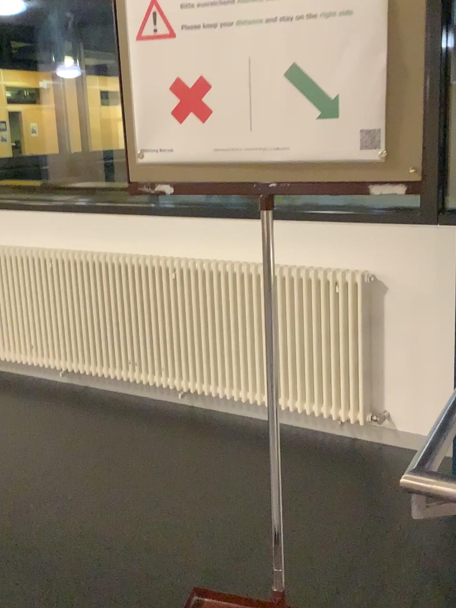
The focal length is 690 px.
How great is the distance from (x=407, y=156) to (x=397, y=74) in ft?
0.39

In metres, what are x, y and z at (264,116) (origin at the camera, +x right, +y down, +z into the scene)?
(0.06, -0.29, 1.07)

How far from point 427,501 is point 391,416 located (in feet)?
7.38

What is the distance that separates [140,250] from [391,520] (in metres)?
1.89

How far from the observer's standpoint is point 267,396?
338 centimetres

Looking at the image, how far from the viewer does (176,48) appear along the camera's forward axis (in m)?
1.09

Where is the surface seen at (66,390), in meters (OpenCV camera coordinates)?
(-0.97, 0.51, 4.18)

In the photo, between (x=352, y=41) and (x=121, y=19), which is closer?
(x=352, y=41)

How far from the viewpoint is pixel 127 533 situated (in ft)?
8.91

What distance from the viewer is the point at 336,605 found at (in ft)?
7.60

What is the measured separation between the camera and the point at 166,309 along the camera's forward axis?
12.4ft

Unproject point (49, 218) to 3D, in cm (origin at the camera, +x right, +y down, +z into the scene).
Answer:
(-107, -52, 415)

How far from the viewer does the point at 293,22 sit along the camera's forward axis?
3.33 feet

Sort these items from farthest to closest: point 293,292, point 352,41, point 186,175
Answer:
point 293,292
point 186,175
point 352,41

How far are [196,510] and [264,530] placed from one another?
307 millimetres

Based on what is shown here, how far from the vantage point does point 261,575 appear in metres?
2.46

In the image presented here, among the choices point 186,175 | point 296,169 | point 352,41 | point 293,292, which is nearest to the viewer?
point 352,41

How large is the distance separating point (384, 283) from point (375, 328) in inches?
9.0

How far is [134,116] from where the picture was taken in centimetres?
114

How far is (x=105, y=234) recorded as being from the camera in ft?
13.0

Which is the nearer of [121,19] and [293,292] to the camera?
[121,19]

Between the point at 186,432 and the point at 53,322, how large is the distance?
1166mm

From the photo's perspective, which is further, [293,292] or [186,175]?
[293,292]
